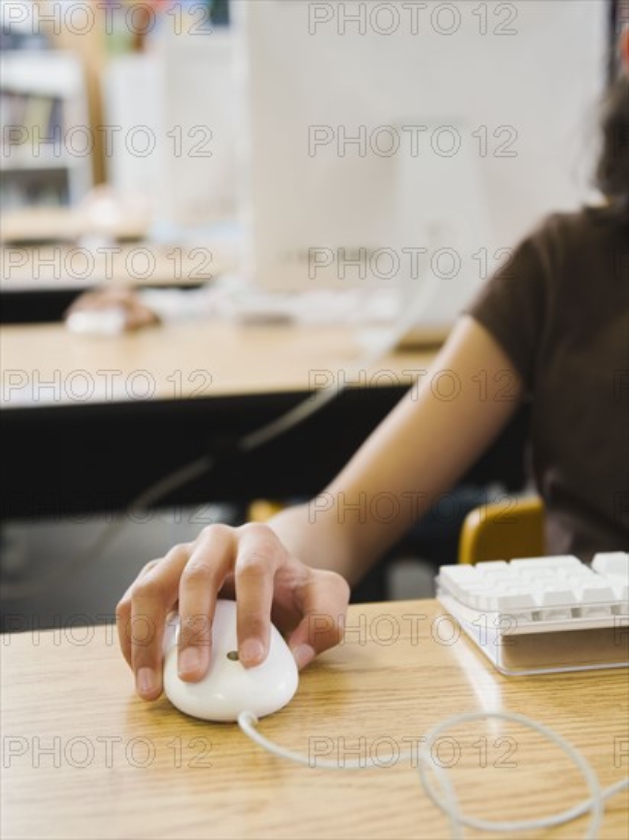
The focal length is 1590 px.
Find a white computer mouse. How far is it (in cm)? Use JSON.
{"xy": [231, 674], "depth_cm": 73.6}
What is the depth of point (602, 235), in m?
1.094
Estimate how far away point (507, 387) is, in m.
1.087
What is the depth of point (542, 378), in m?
1.084
